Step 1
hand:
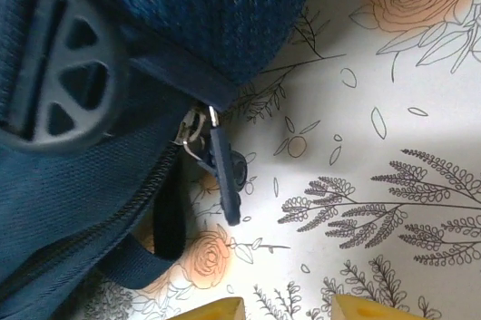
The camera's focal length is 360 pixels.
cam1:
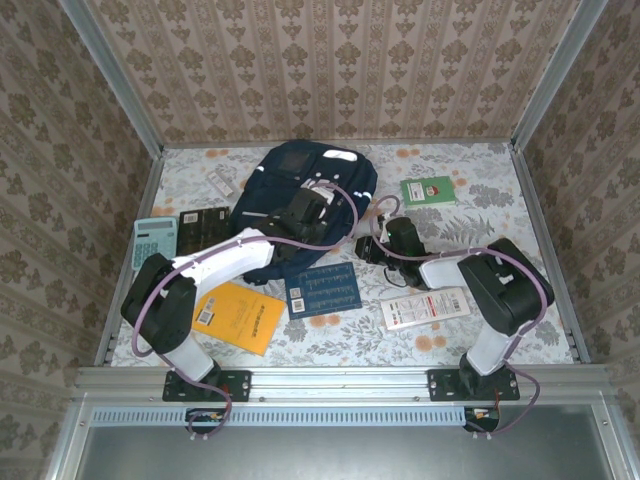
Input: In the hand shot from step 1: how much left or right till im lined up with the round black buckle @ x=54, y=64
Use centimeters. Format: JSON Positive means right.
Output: {"right_cm": -4.5}
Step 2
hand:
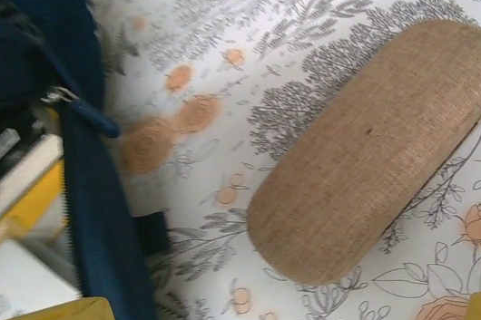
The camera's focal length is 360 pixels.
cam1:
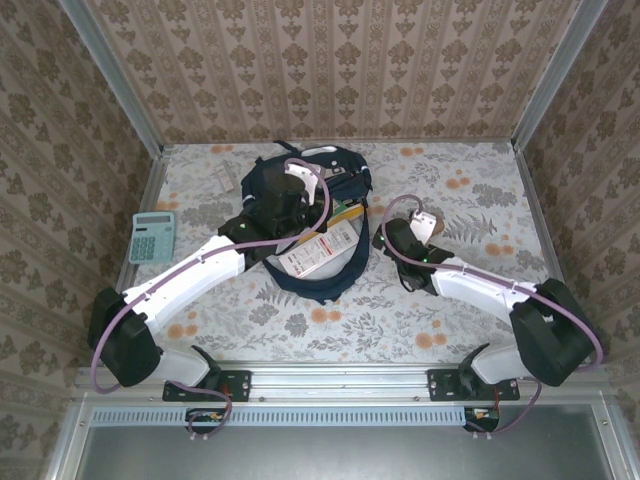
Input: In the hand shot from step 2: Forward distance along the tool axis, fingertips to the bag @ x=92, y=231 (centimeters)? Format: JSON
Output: {"result_cm": 6.7}
